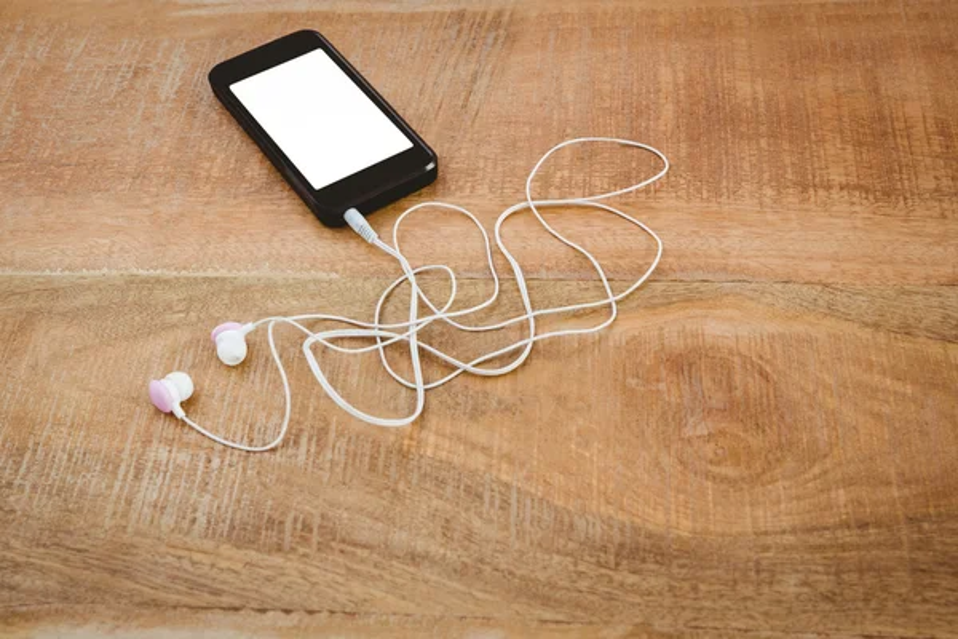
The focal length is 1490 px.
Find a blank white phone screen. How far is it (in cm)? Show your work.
Position in the image: (320, 119)
Edges: (249, 77), (390, 157)
Apparent span = sqrt((390 - 249)**2 + (157 - 77)**2) = 162 px
Physical span ~ 8.1 cm
Depth = focal length * physical span / apparent span = 1490 * 8.1 / 162 = 74.5 cm
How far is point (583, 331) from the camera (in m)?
0.687
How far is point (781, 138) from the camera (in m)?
0.746
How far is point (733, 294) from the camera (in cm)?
69.4
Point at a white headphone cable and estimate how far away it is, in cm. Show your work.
Position in the image: (446, 315)
Edges: (197, 430), (666, 171)
Apparent span = sqrt((666 - 197)**2 + (430 - 171)**2) = 536 px
Physical span ~ 24.9 cm
Depth = focal length * physical span / apparent span = 1490 * 24.9 / 536 = 69.2 cm
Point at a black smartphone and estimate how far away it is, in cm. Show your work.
Position in the image: (323, 127)
Edges: (237, 56), (407, 194)
Apparent span = sqrt((407 - 237)**2 + (194 - 56)**2) = 219 px
Physical span ~ 11.0 cm
Depth = focal length * physical span / apparent span = 1490 * 11.0 / 219 = 74.8 cm
